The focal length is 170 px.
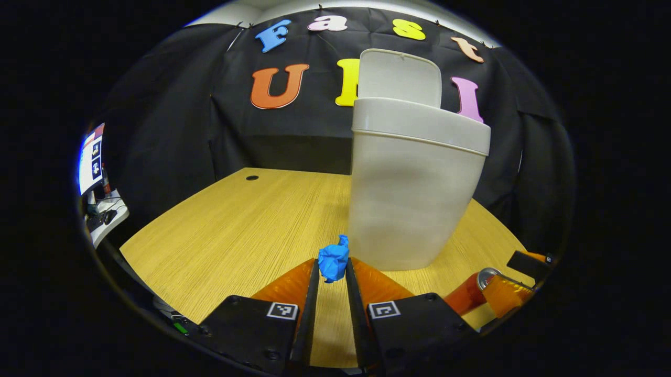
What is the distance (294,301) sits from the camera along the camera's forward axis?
0.242 ft

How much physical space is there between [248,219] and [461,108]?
907 millimetres

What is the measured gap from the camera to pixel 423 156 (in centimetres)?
15.3

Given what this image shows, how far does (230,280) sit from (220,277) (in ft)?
0.067

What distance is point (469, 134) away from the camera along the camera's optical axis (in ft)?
0.430

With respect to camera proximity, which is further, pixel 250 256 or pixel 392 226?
pixel 250 256

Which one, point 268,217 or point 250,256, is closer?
point 250,256

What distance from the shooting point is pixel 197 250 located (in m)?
0.235

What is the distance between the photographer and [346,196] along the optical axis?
0.512m

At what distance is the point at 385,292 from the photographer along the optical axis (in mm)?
81

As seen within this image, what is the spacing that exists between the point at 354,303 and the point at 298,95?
77.3 centimetres

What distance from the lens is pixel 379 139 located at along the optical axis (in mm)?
154

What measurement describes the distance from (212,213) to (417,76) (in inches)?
24.41

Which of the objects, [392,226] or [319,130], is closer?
[392,226]

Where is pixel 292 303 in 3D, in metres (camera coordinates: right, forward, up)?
(-0.022, 0.071, -0.070)

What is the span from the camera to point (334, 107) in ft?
1.991

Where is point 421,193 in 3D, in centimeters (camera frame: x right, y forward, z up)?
(10.1, 17.3, -0.3)
